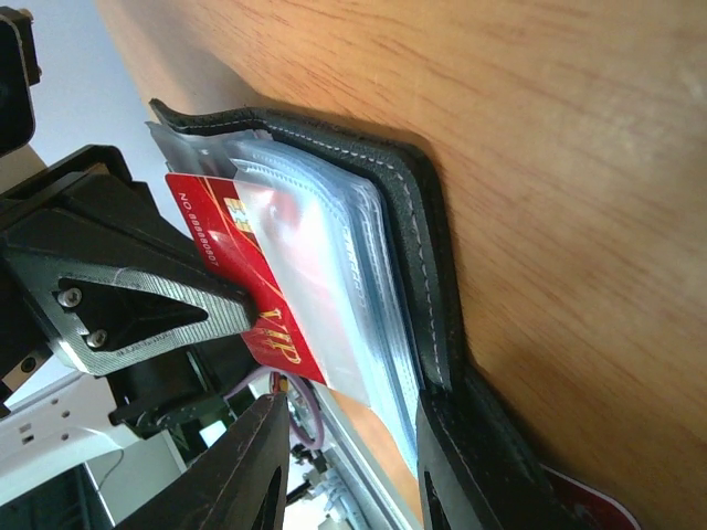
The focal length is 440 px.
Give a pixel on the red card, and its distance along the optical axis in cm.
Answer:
(257, 265), 13.1 cm

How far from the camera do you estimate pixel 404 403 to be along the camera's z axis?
0.336 ft

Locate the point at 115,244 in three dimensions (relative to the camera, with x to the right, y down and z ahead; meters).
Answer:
(-0.079, -0.006, 0.145)

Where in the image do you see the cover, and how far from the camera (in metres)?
(425, 277), 0.072 metres

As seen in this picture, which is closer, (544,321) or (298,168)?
(544,321)

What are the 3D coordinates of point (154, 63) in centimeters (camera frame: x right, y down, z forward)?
(-11.2, -11.3, 24.5)

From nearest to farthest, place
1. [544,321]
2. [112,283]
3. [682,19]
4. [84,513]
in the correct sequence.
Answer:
[682,19] → [544,321] → [112,283] → [84,513]

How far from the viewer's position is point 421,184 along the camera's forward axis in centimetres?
6.2

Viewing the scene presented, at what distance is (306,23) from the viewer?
71 mm

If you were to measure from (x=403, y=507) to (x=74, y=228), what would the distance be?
0.257 m

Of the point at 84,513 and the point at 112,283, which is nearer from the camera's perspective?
the point at 112,283

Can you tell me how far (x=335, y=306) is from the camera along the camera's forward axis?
4.08 inches

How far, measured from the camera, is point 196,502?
0.054 m

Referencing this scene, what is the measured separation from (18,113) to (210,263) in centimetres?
8.0

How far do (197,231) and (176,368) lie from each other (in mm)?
305

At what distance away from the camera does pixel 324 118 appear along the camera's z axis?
84 mm

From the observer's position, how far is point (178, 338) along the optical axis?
15.9 centimetres

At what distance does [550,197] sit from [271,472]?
7.1cm

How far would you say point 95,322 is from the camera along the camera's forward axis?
0.524 feet
